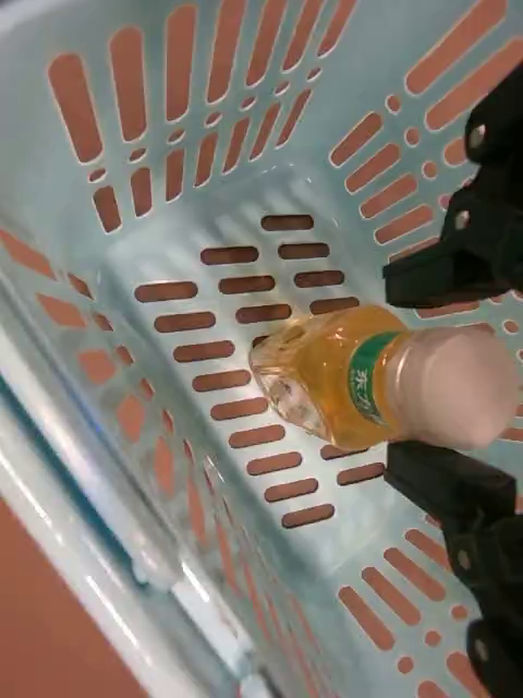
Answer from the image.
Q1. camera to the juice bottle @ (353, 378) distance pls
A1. 6.5 inches

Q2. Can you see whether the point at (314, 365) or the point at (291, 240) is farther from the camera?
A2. the point at (291, 240)

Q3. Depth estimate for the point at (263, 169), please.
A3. 10.9 inches

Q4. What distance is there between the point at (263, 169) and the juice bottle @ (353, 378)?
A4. 6.8 inches

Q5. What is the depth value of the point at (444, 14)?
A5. 6.7 inches

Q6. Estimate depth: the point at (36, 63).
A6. 4.2 inches

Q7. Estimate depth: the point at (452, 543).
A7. 3.9 inches

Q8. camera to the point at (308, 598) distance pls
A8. 10.4 inches

